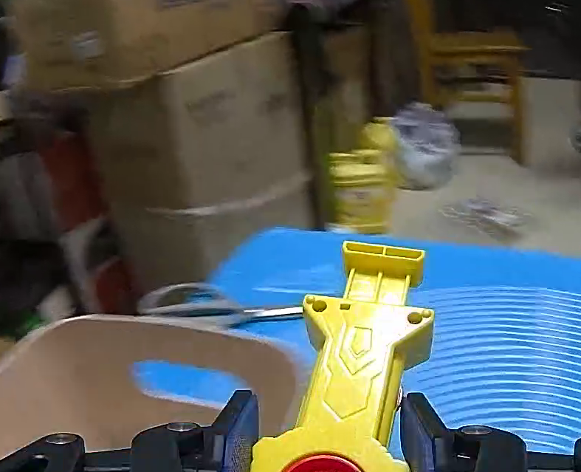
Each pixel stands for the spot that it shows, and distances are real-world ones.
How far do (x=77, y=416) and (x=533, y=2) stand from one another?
3039 mm

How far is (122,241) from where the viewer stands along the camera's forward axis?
113.8 centimetres

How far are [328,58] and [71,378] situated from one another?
4.133 feet

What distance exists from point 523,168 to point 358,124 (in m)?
0.645

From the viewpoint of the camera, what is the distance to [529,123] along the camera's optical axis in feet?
7.213

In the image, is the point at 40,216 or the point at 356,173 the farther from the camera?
the point at 356,173

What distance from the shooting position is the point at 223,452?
0.097m

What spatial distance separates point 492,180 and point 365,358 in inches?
70.02

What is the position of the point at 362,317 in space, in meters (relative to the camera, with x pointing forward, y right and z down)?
(0.141, 0.018, 0.021)

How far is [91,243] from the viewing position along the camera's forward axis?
113.2 cm

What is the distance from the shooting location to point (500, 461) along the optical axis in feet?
0.262

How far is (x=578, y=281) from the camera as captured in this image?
0.476 meters

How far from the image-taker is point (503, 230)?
1420mm

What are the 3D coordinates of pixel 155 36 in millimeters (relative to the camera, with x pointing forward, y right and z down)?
(844, -223, -327)

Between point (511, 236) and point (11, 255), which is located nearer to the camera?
point (11, 255)

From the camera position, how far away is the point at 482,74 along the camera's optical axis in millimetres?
2048

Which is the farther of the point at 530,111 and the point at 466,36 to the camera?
the point at 530,111
